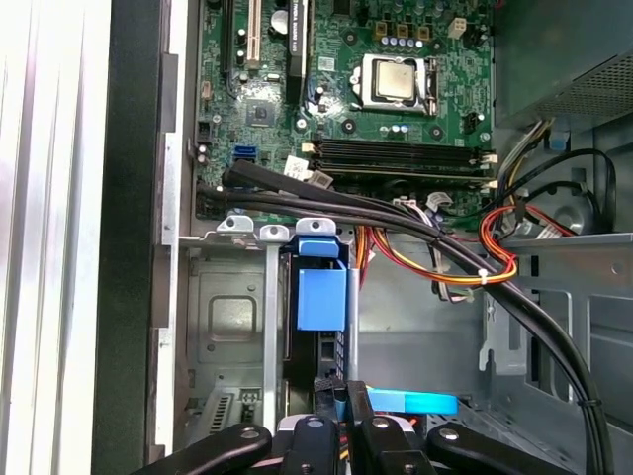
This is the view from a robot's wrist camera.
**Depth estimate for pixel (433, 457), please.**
10.0 cm

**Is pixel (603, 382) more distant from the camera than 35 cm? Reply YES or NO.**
NO

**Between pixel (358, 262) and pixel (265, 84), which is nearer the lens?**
pixel (358, 262)

